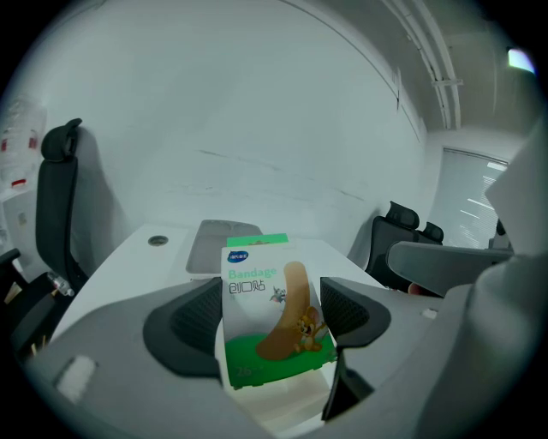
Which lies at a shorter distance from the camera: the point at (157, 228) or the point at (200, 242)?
point at (200, 242)
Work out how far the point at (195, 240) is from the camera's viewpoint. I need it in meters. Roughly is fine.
0.28
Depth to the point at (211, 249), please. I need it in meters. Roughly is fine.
0.27
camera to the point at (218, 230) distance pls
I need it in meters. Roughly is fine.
0.36
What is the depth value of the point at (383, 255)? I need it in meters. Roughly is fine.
0.82
